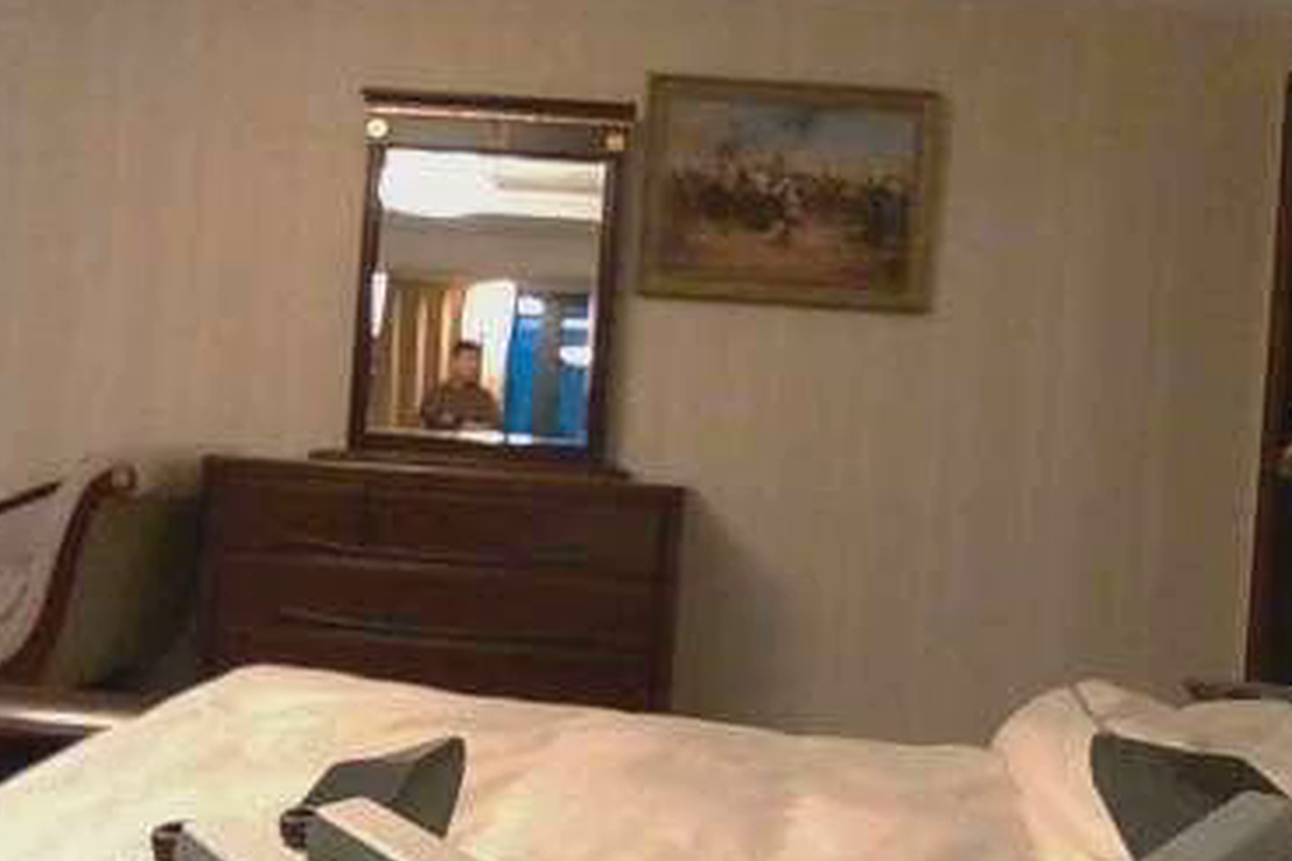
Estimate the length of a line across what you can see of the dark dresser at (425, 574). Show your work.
Physical size ≈ 110.4 cm
Edges: (203, 555), (674, 597)
Size in pixels = √((674 − 203)² + (597 − 555)²) = 473 px
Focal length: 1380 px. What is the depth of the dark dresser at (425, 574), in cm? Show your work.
Depth = focal length × physical size / size in pixels = 1380 × 110.4 / 473 = 322.1 cm
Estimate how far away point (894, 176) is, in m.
3.665
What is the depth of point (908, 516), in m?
3.668
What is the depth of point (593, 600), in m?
3.212
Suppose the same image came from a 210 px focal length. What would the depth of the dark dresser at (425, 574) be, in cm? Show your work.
Depth = focal length × physical size / size in pixels = 210 × 110.4 / 473 = 49.0 cm
